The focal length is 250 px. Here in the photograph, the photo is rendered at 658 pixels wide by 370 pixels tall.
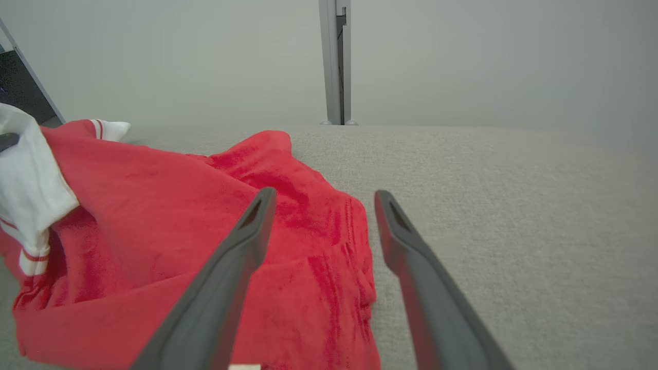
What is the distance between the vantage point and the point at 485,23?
1.588 ft

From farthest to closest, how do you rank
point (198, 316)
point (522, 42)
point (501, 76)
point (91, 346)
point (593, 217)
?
point (501, 76) → point (522, 42) → point (593, 217) → point (91, 346) → point (198, 316)

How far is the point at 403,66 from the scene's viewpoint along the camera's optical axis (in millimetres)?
562

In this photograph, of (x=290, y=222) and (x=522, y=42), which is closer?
(x=290, y=222)

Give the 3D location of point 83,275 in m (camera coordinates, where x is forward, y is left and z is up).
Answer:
(0.167, 0.168, -0.065)

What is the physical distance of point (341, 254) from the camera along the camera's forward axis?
167 millimetres

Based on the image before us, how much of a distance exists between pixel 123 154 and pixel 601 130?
0.895m

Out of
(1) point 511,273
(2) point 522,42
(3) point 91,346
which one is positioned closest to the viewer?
(3) point 91,346

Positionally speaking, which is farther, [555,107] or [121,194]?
[555,107]

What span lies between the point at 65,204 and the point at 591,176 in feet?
1.503

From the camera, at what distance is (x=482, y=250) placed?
17.7cm

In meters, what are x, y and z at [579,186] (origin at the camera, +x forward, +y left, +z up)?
(0.225, -0.236, -0.004)

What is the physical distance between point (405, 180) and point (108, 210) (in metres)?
0.252

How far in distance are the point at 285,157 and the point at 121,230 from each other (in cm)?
14.4

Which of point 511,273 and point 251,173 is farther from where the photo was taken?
point 251,173

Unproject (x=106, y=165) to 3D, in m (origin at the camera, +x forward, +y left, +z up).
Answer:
(0.220, 0.197, 0.015)

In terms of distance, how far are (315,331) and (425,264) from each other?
0.091 m

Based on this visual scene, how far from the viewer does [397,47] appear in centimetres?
54.1

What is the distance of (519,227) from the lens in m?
0.190

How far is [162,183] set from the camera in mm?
222

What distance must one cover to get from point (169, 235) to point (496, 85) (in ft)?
2.170

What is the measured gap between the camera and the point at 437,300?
0.208 feet

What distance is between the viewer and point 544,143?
296 mm
